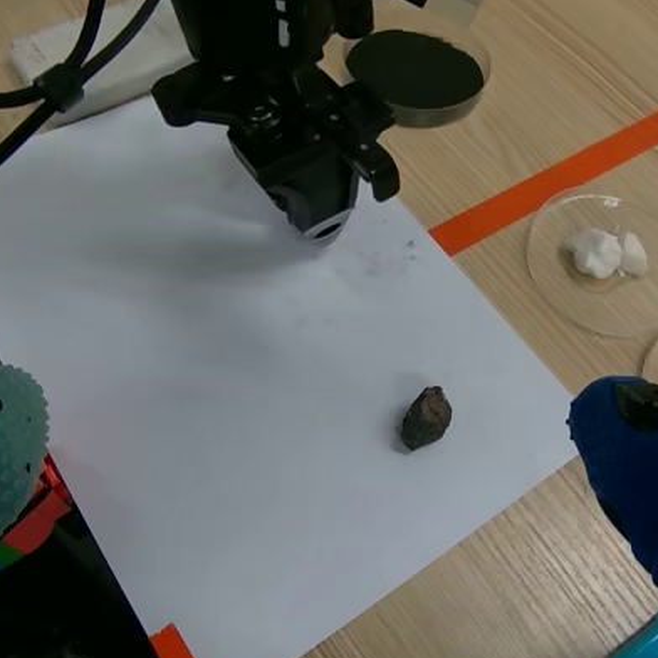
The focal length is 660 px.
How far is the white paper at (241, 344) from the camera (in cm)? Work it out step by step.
Real size ~ 21.1 cm
Edges: (63, 473), (415, 220)
Size in the image = sqrt((415 - 63)**2 + (473 - 220)**2) = 433 px
Depth = focal length * real size / size in the image = 660 * 21.1 / 433 = 32.2 cm
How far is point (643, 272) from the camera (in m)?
0.34
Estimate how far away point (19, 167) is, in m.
0.34
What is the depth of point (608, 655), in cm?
26.4
